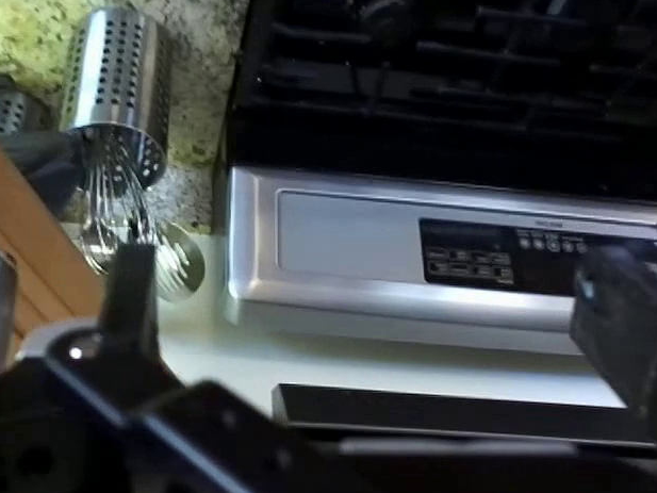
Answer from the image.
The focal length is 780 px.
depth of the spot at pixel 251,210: 885 millimeters
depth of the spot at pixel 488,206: 972 millimeters
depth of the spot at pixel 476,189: 987 millimeters
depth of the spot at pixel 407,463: 99 millimeters
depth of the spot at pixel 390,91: 980 millimeters
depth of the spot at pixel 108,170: 800 millimeters
